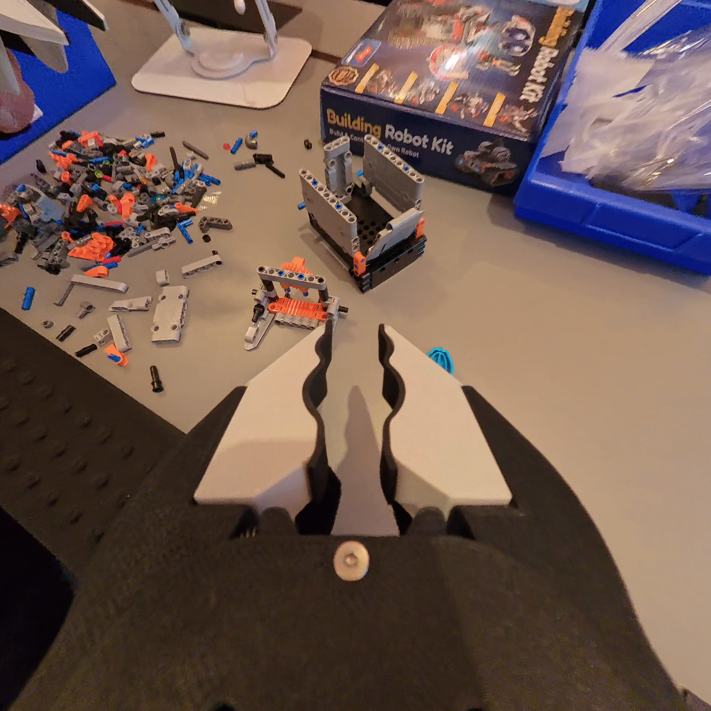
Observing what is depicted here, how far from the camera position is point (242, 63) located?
0.419 metres

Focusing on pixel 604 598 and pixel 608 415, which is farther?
pixel 608 415

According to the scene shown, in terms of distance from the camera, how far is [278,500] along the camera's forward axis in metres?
0.065

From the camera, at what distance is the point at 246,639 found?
41 mm

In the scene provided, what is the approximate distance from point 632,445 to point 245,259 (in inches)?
14.34

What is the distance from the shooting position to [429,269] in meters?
0.289

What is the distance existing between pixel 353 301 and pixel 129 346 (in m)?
0.204

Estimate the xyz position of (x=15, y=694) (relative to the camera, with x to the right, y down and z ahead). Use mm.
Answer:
(-225, 224, 197)

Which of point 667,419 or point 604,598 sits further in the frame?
point 667,419

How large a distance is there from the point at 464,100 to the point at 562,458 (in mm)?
333

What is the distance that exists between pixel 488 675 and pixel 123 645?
0.049 meters

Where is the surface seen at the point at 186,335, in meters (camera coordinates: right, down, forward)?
(-0.152, -0.018, 0.269)

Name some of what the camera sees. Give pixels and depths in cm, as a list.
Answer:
- kit box (442, 88): 29.6 cm
- white stand (223, 69): 41.1 cm
- blue bin (615, 215): 25.1 cm
- grey-panel box (365, 223): 28.0 cm
- black perforated mat (57, 423): 22.1 cm

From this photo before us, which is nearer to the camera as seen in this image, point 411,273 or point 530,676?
point 530,676

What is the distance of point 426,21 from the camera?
0.346 metres

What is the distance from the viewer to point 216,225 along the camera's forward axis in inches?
12.26

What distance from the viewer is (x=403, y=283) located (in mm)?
283

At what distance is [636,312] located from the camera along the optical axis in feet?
0.864
